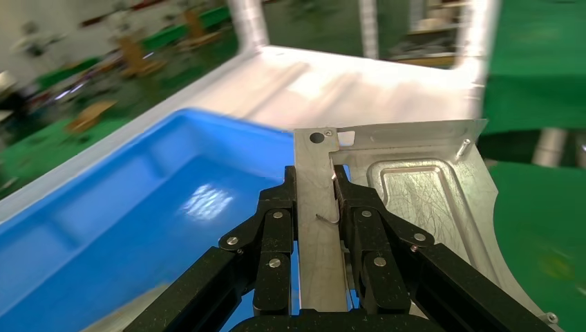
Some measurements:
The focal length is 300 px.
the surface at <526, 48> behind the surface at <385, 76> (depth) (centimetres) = 50.3
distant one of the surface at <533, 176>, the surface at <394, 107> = surface at <533, 176>
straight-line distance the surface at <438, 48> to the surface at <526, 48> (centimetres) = 35.7
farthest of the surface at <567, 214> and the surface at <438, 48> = surface at <438, 48>
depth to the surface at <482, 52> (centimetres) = 45.6
